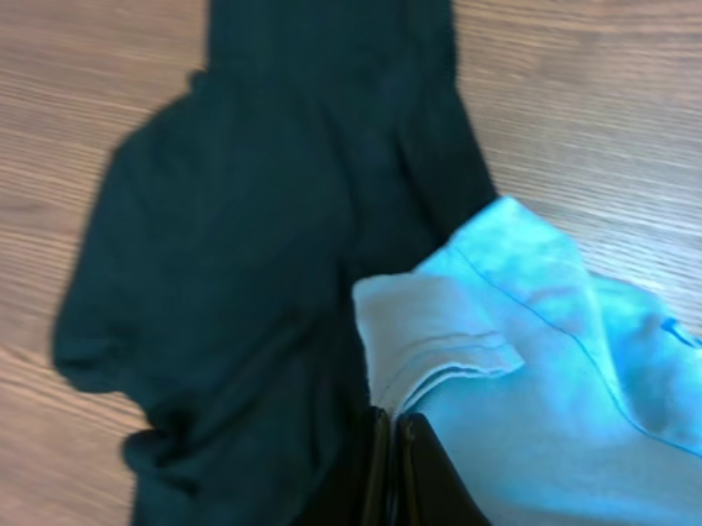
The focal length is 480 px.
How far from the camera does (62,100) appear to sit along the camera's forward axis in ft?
1.392

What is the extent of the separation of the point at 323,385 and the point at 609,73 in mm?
280

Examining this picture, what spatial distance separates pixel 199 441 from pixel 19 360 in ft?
0.624

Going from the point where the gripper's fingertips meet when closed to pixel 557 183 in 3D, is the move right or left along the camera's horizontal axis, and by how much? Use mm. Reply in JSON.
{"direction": "right", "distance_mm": 131}

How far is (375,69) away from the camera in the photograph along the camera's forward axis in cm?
32.3

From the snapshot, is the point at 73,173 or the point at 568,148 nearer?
the point at 568,148

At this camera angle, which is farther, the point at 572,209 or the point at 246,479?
the point at 246,479

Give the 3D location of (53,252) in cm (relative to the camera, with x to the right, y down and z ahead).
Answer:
(-24.6, -0.9, 41.9)

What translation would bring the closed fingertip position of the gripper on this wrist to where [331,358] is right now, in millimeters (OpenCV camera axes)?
(-20, 28, 218)

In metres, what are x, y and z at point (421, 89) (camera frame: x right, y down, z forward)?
(0.047, -0.113, 0.308)

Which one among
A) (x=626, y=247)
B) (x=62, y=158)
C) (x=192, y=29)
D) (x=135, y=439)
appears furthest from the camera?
(x=62, y=158)

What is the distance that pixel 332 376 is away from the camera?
312 mm

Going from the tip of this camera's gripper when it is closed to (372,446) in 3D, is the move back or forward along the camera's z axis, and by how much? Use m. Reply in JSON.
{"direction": "back", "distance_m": 0.019}

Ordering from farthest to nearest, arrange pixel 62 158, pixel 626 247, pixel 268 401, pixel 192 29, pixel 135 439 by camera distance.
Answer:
1. pixel 62 158
2. pixel 192 29
3. pixel 135 439
4. pixel 268 401
5. pixel 626 247

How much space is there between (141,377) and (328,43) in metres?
0.282

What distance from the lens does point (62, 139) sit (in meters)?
0.422

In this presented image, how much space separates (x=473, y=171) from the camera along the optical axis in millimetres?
312

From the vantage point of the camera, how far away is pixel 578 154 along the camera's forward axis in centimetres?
30.3

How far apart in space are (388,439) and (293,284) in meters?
0.252

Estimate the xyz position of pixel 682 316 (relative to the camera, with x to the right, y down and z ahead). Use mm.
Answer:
(210, 34, 281)

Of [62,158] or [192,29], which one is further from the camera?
[62,158]

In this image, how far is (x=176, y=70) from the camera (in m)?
0.393

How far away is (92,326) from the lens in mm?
382

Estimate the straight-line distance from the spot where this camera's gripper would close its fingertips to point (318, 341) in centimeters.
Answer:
22.6

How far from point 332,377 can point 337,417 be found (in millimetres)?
27

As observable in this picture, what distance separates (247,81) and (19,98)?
22.1 centimetres

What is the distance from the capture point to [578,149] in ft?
0.995
